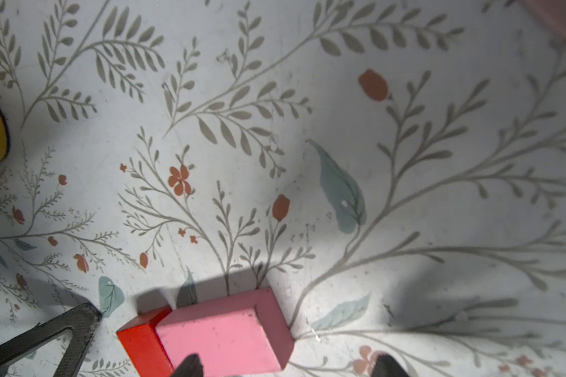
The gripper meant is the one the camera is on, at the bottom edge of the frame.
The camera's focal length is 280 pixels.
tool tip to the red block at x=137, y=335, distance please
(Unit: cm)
9.2

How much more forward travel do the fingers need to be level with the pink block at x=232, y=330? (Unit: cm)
2.0

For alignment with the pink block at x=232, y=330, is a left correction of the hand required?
yes

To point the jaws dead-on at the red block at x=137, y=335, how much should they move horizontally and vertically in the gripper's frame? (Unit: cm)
7.9 left, 2.9 down

